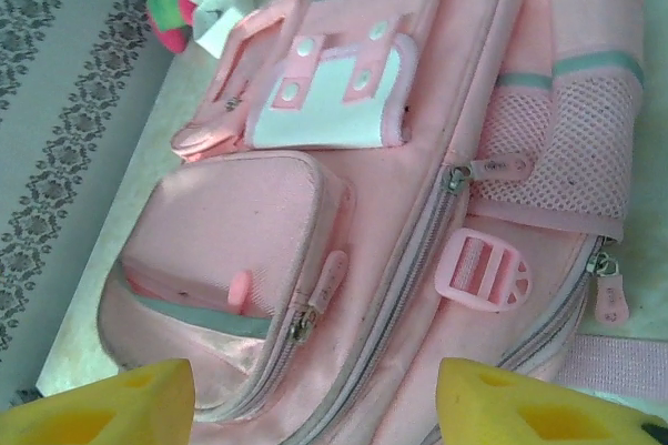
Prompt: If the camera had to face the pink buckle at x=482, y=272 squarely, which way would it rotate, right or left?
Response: right

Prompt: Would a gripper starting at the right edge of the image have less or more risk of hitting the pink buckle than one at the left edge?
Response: more

